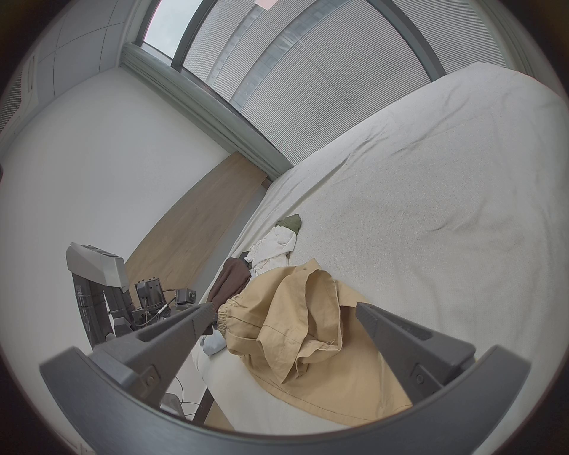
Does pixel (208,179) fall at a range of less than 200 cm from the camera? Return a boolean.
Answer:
true
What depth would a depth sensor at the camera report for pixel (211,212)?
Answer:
101.0 cm
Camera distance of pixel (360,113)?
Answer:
88.8 cm
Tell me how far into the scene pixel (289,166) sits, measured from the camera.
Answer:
131.4 cm
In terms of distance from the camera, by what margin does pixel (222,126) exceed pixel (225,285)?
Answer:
57.5 cm
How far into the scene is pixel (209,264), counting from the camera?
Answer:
90.5 cm
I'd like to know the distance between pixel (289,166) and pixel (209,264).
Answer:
103.2 cm
